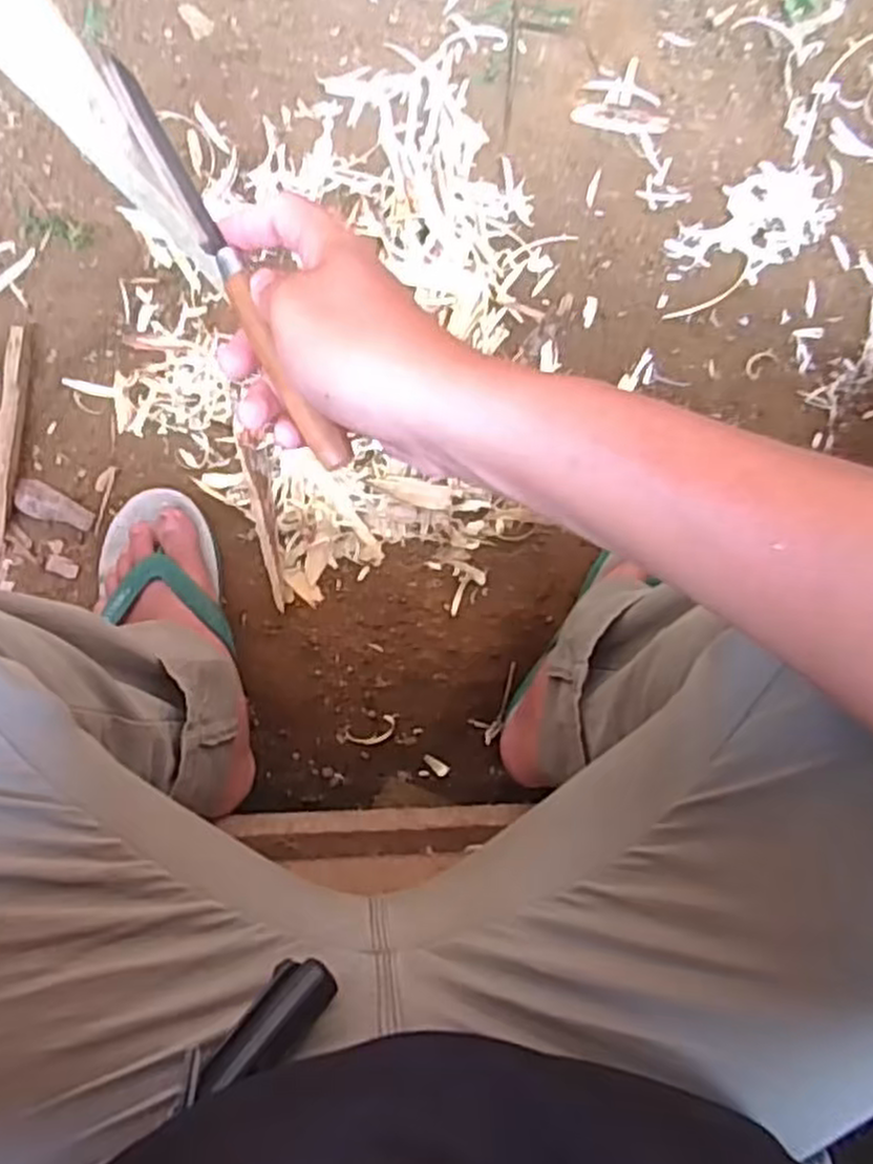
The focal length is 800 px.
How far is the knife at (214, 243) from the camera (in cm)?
35.4
